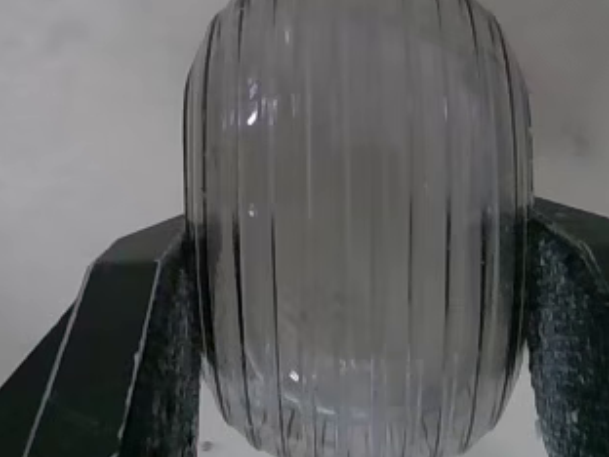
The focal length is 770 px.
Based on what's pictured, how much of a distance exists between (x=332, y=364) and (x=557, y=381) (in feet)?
0.080

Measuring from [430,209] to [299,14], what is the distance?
0.027m

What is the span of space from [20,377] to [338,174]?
38mm

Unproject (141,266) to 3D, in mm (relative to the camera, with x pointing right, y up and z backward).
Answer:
(-17, -4, -78)

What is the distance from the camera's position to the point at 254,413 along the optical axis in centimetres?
9.3

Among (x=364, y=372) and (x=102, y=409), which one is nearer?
(x=102, y=409)

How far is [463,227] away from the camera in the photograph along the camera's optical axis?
0.282ft

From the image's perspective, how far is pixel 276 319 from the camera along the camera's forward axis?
88 mm

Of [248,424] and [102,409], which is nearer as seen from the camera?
[102,409]

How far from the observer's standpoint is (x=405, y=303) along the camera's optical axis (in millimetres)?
86

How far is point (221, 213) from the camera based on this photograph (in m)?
0.088

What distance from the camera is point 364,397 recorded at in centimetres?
8.9

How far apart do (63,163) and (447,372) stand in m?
0.070

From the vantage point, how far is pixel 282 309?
0.286ft

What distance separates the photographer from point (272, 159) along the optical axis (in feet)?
0.279

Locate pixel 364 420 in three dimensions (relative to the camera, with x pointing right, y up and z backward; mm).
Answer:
(7, -22, -90)

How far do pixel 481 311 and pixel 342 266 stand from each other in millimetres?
17

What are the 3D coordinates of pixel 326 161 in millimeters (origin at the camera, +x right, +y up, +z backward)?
(2, 7, -84)

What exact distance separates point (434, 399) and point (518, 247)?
0.020 meters

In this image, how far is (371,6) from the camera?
8.6 cm
